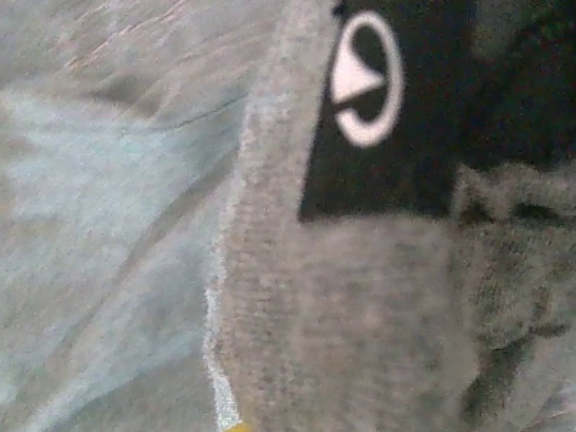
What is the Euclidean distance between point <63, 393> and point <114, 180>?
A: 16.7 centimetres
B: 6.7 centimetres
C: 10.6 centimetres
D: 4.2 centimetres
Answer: C
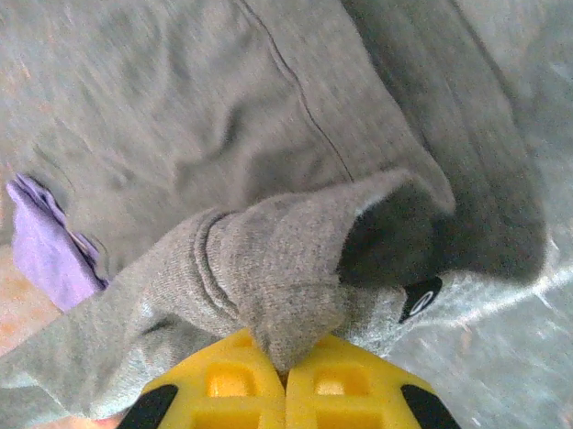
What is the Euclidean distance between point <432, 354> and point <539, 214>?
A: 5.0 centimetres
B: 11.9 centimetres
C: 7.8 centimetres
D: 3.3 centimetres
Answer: B
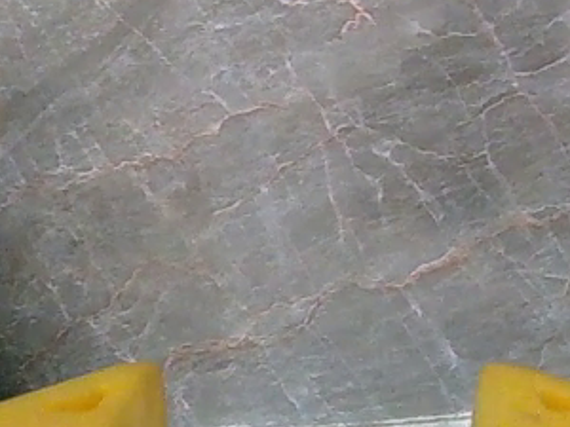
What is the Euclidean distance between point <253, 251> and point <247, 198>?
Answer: 1.4 centimetres
